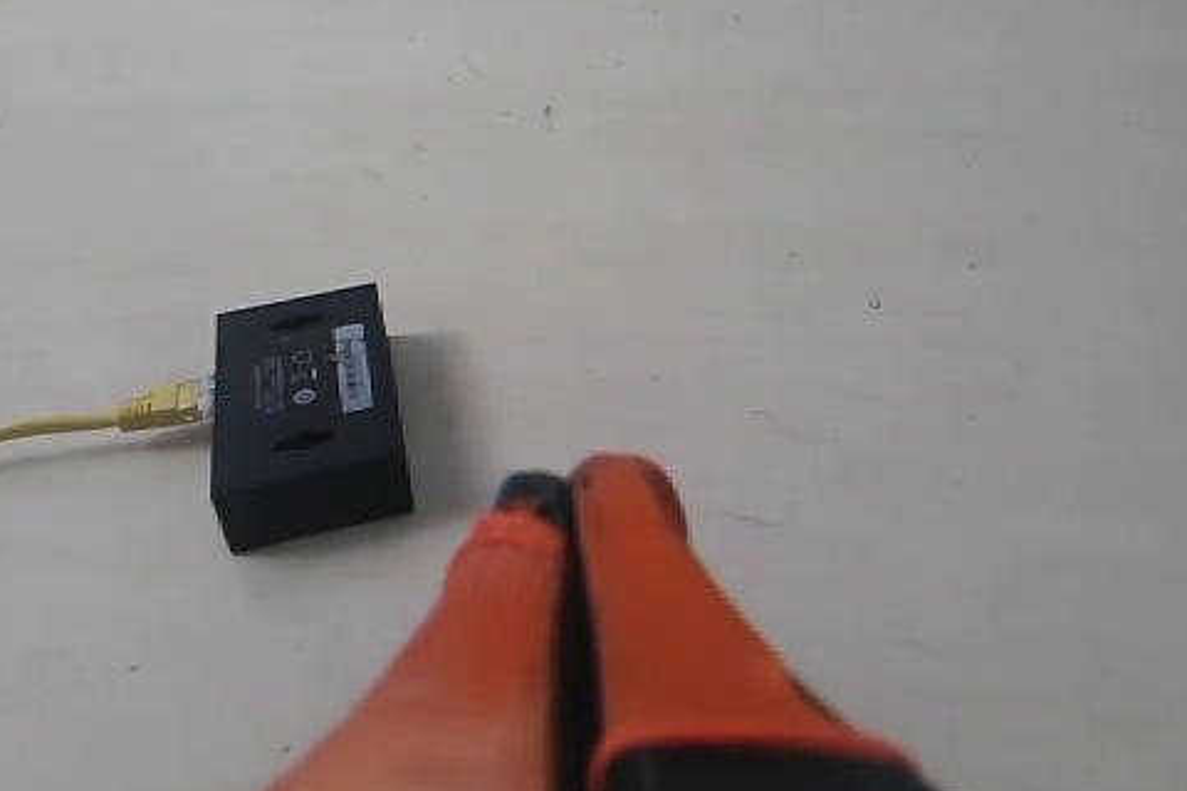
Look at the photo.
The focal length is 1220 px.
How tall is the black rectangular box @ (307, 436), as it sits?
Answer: In this pose, the height of the black rectangular box @ (307, 436) is 1.0 inches.
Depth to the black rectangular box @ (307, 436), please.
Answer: The camera sees the black rectangular box @ (307, 436) at a depth of 13.8 inches.
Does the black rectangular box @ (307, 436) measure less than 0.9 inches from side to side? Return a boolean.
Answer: False
